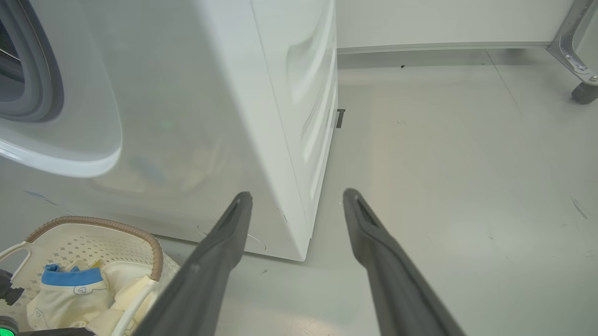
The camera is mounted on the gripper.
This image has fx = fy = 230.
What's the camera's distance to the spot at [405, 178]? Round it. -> 0.51 metres
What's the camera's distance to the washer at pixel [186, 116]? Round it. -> 0.17 metres
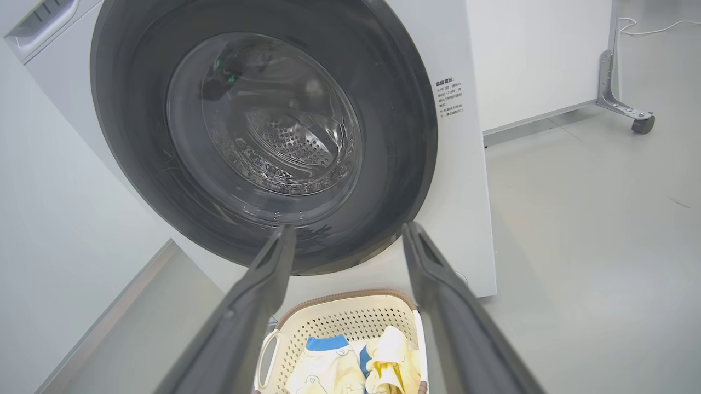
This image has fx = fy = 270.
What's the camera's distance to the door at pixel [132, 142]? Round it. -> 0.41 metres
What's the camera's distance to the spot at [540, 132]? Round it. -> 1.06 metres
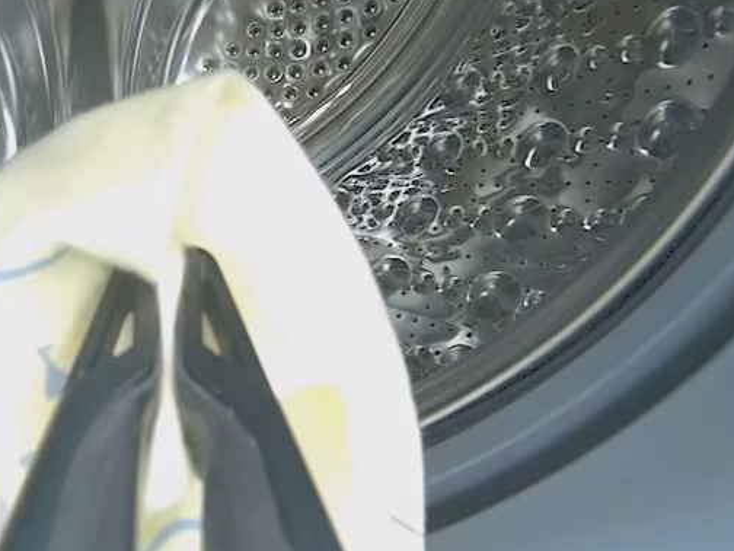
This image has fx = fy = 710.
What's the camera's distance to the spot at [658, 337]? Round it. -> 0.19 metres
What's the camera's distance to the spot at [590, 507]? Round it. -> 0.19 metres
